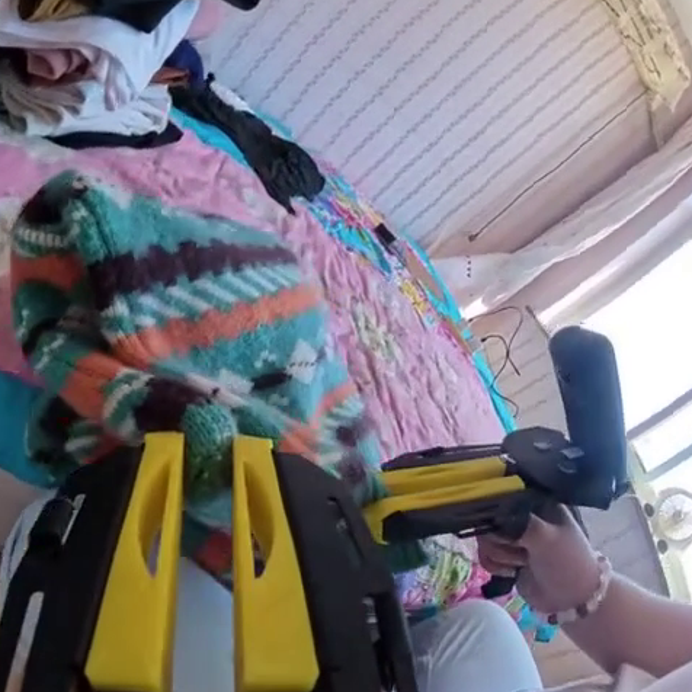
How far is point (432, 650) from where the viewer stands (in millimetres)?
568

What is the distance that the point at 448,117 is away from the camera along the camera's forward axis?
201.6cm

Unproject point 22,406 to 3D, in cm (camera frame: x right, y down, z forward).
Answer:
(-26.4, 4.0, 26.2)

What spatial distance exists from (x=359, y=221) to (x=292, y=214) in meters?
0.632

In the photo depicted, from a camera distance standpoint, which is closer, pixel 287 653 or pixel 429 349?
pixel 287 653

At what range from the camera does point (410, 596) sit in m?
0.592

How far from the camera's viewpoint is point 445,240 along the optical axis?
2.460m

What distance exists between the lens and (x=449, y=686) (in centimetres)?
46.8

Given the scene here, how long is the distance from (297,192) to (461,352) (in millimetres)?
819

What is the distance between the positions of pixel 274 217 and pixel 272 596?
87.8 cm

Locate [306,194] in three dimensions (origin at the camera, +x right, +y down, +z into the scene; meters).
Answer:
(-0.100, -0.462, 1.228)

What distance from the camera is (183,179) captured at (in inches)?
26.04

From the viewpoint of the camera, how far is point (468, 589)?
68.5cm

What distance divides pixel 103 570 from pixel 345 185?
1.989 m

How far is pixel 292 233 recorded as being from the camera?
2.910 feet

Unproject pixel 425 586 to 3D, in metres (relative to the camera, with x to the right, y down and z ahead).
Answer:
(0.154, 0.382, 0.610)

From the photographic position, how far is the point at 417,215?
2.350 meters

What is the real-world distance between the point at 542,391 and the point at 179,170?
2042mm

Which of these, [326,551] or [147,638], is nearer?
[147,638]

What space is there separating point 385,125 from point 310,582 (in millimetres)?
2272

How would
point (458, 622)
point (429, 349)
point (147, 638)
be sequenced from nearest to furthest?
point (147, 638), point (458, 622), point (429, 349)

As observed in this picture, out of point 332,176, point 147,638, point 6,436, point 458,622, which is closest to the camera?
point 147,638

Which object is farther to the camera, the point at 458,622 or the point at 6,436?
the point at 458,622
